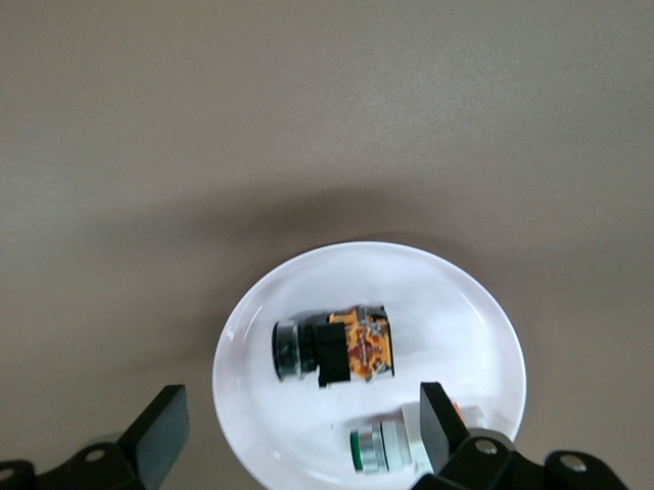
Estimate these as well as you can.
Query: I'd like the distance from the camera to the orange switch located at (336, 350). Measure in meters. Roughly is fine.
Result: The camera is 0.22 m from the orange switch located at (336, 350).
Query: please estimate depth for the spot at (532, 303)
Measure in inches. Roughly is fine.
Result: I'd say 9 in.
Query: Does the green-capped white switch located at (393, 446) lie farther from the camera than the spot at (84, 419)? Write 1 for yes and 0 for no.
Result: 0
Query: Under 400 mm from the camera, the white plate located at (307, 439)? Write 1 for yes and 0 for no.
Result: 1
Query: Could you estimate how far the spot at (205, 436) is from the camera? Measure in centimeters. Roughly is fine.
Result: Estimated at 27 cm.
